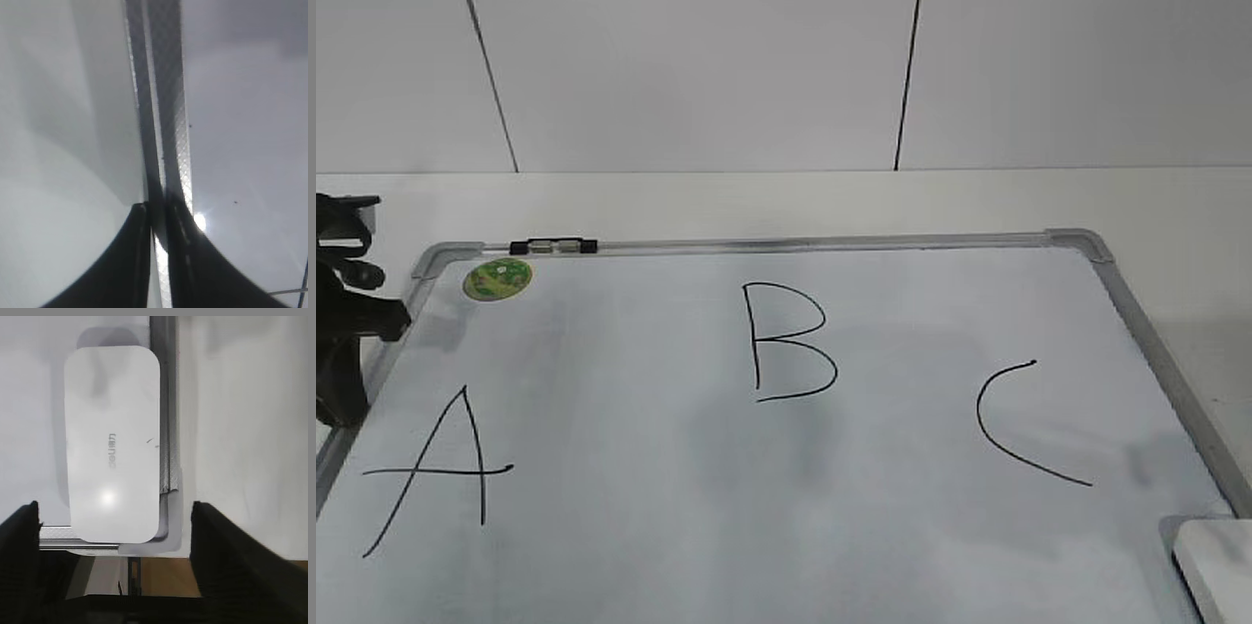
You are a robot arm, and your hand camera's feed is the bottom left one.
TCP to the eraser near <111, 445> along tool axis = 9.4 centimetres
